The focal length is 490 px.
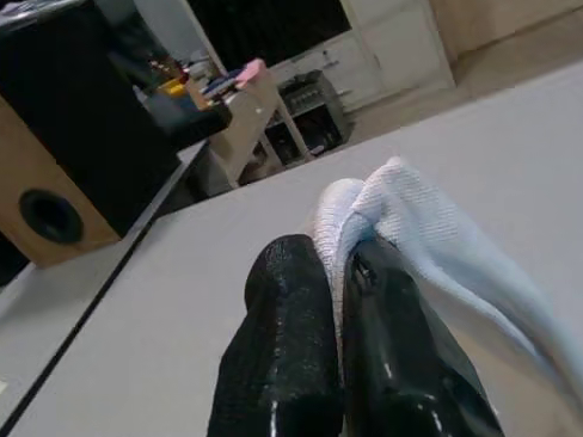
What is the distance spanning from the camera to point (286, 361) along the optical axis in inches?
2.40

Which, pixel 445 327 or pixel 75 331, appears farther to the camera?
pixel 75 331

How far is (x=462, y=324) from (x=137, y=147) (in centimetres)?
88.7

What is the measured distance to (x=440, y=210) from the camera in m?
0.102

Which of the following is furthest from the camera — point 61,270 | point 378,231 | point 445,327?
point 61,270

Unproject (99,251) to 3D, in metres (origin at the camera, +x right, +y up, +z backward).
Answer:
(-0.336, -0.058, -0.847)

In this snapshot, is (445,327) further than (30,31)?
No

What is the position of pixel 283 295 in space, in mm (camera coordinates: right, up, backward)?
(-1, -11, -70)

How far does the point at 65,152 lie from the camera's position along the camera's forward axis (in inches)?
30.68

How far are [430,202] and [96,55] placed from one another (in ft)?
2.998

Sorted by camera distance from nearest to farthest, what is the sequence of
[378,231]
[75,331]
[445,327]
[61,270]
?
[445,327] < [378,231] < [75,331] < [61,270]

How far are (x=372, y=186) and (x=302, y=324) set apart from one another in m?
0.040

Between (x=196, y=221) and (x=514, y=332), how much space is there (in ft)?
2.278

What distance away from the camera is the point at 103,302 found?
0.696m

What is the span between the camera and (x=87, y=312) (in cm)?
69.8

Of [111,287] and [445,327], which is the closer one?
[445,327]

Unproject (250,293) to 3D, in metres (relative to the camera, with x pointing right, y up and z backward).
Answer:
(-0.007, -0.012, -0.079)

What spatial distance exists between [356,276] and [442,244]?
0.031m

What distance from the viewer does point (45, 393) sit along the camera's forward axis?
0.566m

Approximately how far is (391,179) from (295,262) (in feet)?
0.101

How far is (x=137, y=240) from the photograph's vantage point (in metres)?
0.819

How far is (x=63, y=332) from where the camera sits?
2.211 feet

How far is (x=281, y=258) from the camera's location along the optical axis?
0.080m
